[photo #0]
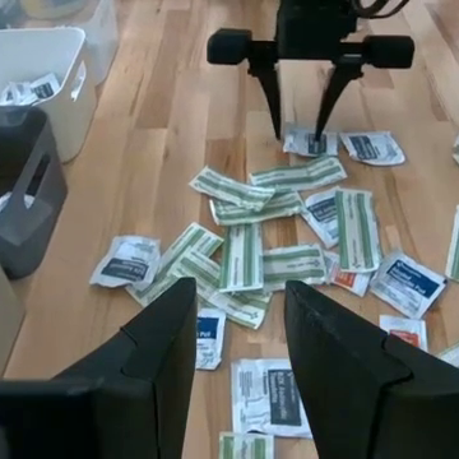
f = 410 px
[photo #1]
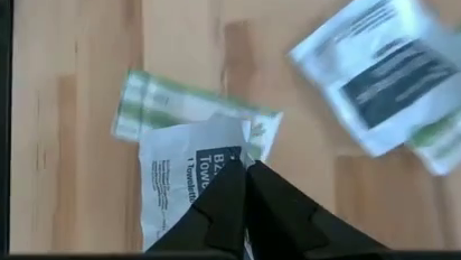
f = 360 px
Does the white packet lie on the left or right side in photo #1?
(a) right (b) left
(a)

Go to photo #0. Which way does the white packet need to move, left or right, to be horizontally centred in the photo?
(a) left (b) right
(b)

